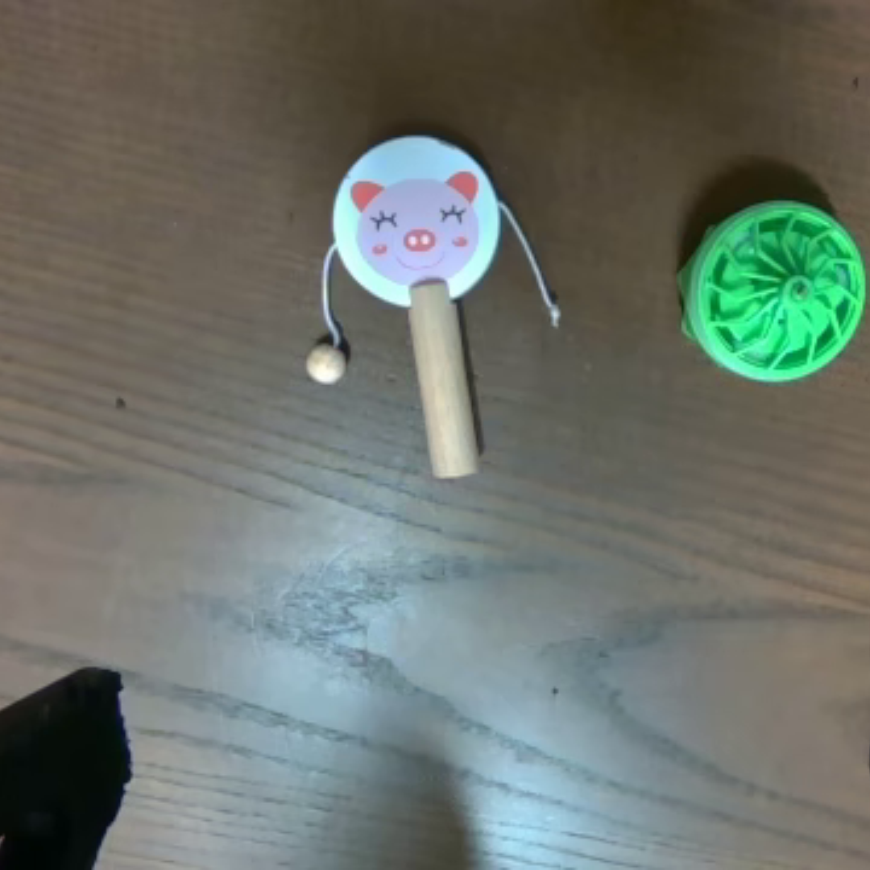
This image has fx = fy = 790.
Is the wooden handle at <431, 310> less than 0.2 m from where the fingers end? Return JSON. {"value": true}
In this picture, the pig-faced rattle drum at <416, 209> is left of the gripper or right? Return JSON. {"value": "left"}
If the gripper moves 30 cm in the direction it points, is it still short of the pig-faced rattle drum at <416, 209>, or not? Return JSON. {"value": false}
